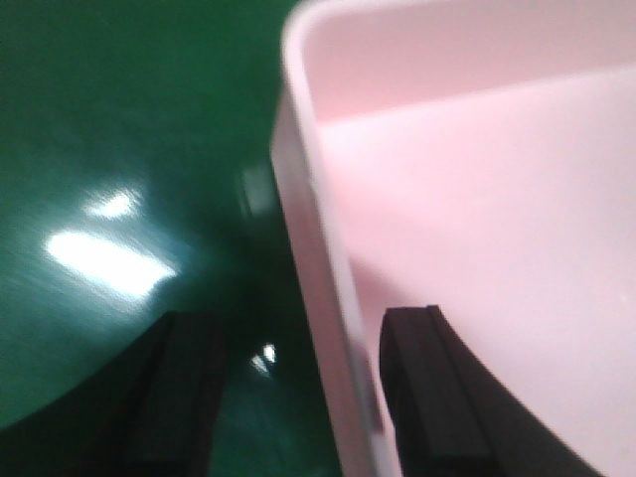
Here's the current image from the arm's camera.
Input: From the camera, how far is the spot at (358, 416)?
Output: Estimated at 115mm.
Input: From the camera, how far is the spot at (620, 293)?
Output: Estimated at 230mm.
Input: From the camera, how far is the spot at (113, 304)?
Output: Estimated at 199mm.
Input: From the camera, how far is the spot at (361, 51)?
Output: Estimated at 155mm.
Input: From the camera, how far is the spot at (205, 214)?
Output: Estimated at 208mm.
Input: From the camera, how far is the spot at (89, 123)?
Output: Estimated at 207mm.
